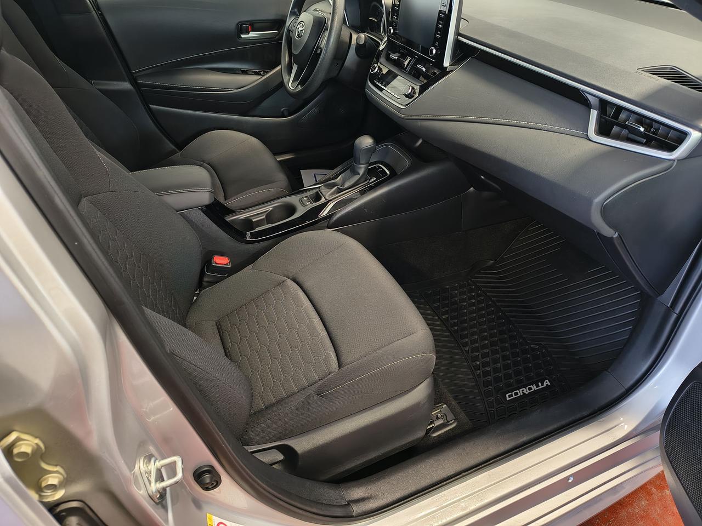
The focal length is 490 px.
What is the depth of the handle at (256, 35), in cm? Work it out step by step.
Opposite edges: (239, 36), (279, 34)
Physical size ≈ 13.6 cm
Apparent size = √((279 - 239)² + (36 - 34)²) = 40 px
Distance from the camera = focal length × physical size / apparent size = 490 × 13.6 / 40 = 166.6 cm
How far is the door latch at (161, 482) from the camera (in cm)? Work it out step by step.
Opposite edges: (154, 456), (154, 503)
Physical size ≈ 5.3 cm
Apparent size = 503 - 456 = 47 px
Distance from the camera = focal length × physical size / apparent size = 490 × 5.3 / 47 = 55.3 cm
